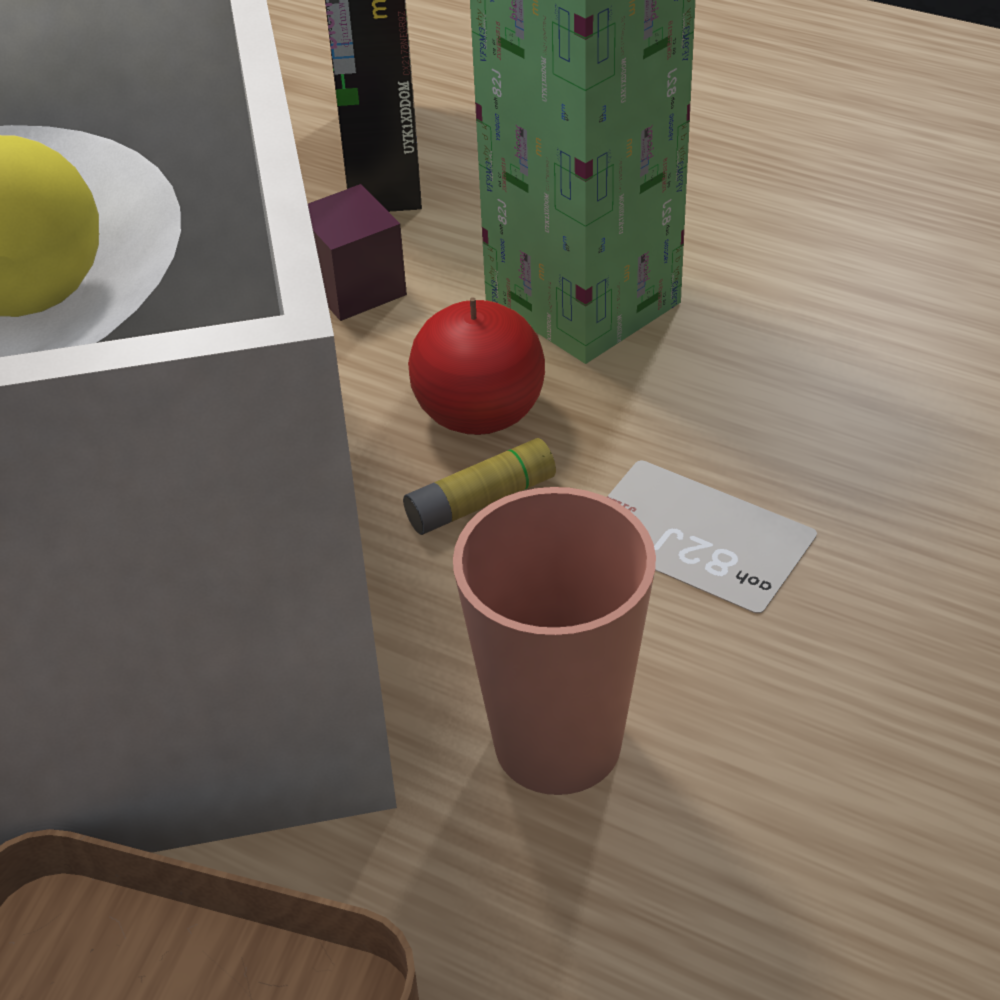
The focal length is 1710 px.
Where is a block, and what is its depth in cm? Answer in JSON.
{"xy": [357, 251], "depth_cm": 80.3}
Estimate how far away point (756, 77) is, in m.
0.968
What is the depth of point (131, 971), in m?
0.574
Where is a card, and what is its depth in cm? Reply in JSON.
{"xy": [713, 536], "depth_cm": 71.2}
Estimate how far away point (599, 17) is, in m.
0.675
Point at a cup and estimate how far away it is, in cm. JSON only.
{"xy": [558, 671], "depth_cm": 56.1}
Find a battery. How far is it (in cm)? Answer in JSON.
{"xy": [479, 486], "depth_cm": 71.6}
